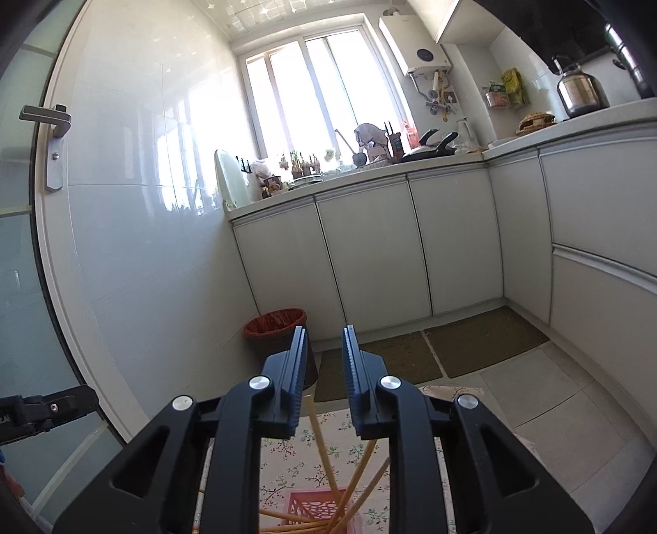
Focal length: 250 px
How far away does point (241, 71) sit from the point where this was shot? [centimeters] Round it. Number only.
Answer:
151
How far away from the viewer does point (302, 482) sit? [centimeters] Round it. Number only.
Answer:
31
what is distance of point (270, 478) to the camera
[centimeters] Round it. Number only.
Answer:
32
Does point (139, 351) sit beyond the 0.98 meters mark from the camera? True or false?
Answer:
False
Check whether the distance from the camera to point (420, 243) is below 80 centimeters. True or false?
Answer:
False
